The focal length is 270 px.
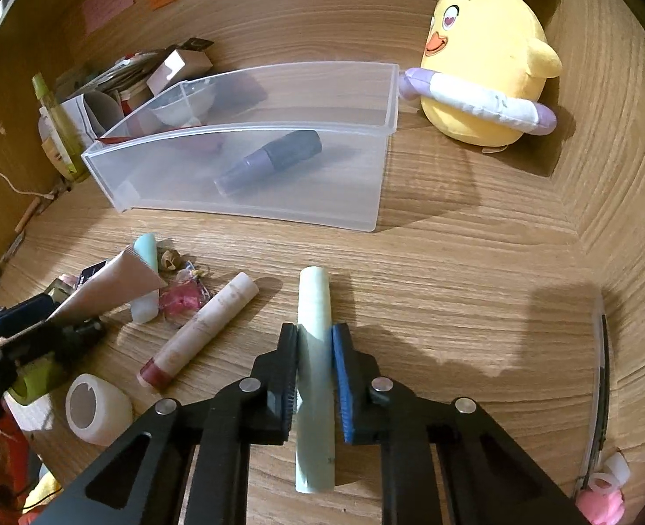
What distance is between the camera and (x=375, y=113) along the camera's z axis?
242 mm

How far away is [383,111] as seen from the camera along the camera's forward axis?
23.9 centimetres

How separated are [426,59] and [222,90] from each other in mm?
220

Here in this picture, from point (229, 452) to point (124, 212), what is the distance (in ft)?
0.869

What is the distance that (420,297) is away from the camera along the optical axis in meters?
0.139

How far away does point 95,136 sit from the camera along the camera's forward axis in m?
0.244

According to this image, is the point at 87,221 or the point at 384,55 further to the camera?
the point at 384,55

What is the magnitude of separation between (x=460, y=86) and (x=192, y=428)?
0.242 m

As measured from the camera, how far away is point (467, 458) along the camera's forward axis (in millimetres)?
46

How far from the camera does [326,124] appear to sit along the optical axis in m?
0.116

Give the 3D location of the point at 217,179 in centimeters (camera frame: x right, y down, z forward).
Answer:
(-6.8, -5.5, 16.3)

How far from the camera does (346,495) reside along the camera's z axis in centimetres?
8.3

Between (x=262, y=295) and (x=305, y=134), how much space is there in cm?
8.9

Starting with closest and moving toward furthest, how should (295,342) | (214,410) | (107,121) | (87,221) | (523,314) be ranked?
1. (214,410)
2. (295,342)
3. (523,314)
4. (87,221)
5. (107,121)

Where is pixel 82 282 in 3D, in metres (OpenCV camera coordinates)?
(-0.177, 0.015, 0.142)

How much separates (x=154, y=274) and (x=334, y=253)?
107 mm

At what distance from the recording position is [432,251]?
0.158 m

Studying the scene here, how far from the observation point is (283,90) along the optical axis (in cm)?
24.3

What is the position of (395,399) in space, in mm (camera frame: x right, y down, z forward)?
(22, 40, 71)

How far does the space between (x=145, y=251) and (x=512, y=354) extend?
0.238 m

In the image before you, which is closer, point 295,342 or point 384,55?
point 295,342

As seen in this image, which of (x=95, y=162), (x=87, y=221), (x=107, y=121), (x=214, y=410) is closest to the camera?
(x=214, y=410)

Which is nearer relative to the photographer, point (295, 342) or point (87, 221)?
point (295, 342)
